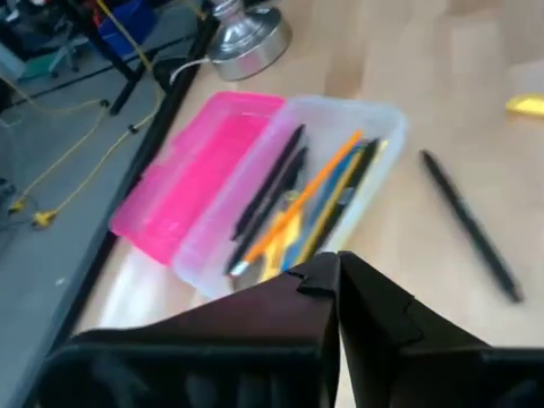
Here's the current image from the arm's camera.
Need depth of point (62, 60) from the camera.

roughly 4.094 m

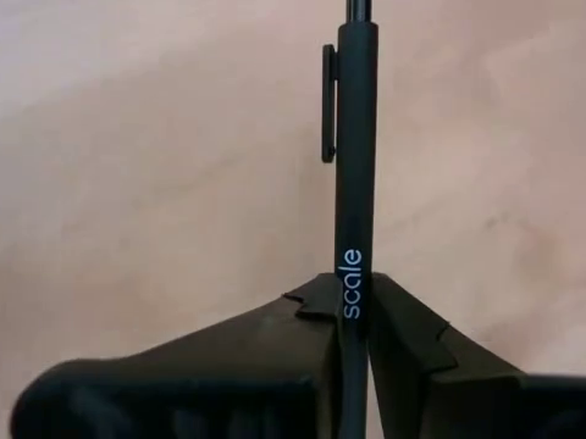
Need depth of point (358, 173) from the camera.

roughly 0.089 m

